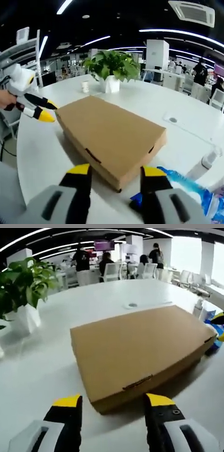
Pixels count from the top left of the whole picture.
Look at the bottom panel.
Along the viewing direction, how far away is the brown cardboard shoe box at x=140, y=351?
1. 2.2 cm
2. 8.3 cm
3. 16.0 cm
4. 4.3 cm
3

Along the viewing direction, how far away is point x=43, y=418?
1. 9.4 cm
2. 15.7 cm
2

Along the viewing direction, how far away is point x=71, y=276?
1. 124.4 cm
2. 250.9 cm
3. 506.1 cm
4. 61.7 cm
2

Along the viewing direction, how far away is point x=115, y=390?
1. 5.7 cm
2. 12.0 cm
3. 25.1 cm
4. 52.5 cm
2

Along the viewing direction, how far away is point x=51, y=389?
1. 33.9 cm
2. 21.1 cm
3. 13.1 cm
2

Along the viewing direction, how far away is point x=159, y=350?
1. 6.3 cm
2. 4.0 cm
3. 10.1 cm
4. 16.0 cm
4

